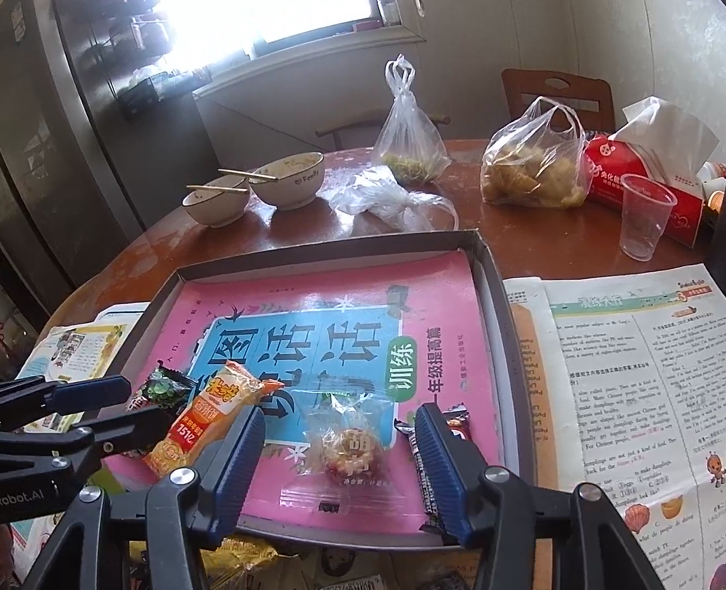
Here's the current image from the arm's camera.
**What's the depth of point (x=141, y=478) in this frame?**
16.7 cm

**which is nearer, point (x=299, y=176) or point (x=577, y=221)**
point (x=577, y=221)

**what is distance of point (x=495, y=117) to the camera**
108.8 cm

